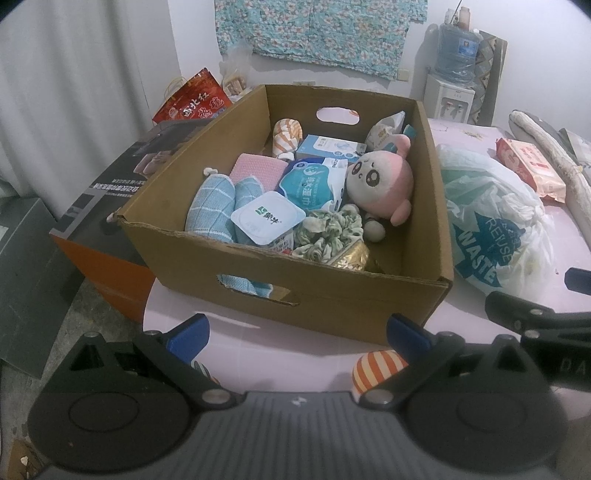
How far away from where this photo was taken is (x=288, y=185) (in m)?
0.34

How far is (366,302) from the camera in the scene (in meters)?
0.19

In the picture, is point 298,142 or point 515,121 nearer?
point 298,142

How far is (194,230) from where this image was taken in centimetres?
29.3

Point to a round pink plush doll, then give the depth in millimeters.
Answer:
(384, 180), 306 millimeters

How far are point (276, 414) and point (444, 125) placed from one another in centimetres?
74.1

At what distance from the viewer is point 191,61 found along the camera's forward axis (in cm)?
116.7

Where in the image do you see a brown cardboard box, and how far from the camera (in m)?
[303, 299], 0.215 m

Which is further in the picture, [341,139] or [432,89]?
[432,89]

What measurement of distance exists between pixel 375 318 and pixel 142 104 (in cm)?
164.6

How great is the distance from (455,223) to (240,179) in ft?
0.93

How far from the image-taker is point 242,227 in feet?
0.91

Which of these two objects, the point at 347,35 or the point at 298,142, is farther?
the point at 347,35

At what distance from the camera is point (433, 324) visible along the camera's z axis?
0.841 feet

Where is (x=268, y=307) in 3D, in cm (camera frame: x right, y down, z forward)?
(-3.0, 5.1, 24.8)

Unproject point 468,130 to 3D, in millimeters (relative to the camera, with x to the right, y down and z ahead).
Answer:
(435, -314, 570)

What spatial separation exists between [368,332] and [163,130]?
2.724 ft

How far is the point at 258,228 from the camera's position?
276 mm

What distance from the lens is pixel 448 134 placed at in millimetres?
546
